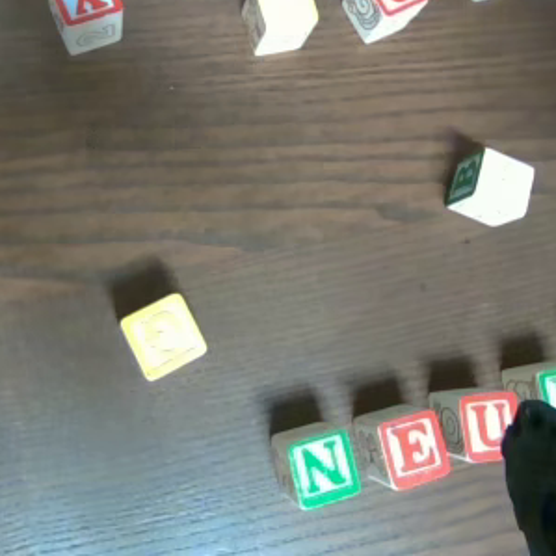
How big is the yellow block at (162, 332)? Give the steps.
Actual span ≈ 3.0 cm
Endpoints: (149, 305), (178, 367)
Span in the image = sqrt((178 - 149)^2 + (367 - 305)^2) = 68 px
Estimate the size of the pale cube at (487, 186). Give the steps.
Actual span ≈ 3.8 cm
Endpoints: (457, 174), (528, 202)
Span in the image = sqrt((528 - 457)^2 + (202 - 174)^2) = 76 px
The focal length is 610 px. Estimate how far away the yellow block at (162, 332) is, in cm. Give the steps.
Distance from the camera = focal length * actual span / span in the image = 610 * 3.0 / 68 = 26.9 cm
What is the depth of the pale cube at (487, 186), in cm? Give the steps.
Distance from the camera = focal length * actual span / span in the image = 610 * 3.8 / 76 = 30.5 cm
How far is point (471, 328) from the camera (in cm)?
32.8
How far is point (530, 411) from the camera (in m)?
0.09
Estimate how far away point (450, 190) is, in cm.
33.9
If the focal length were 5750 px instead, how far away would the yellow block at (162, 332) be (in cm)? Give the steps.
Distance from the camera = focal length * actual span / span in the image = 5750 * 3.0 / 68 = 253.7 cm
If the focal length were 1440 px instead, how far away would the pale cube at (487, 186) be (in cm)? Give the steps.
Distance from the camera = focal length * actual span / span in the image = 1440 * 3.8 / 76 = 72.0 cm
